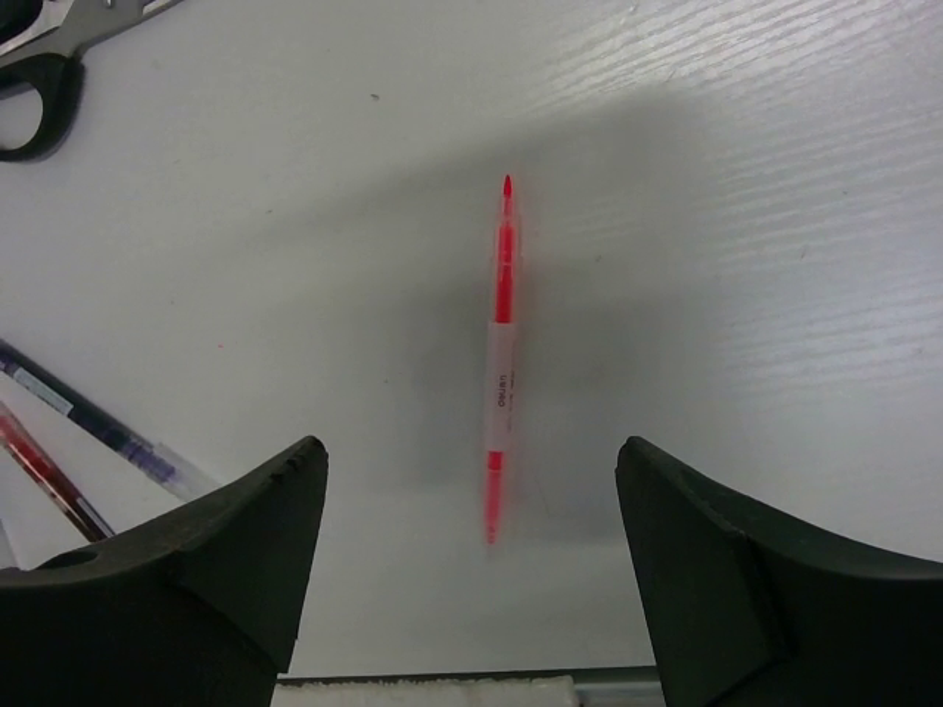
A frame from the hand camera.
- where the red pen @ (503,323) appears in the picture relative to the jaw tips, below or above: above
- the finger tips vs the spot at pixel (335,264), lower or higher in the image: lower
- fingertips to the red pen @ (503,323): 55 millimetres
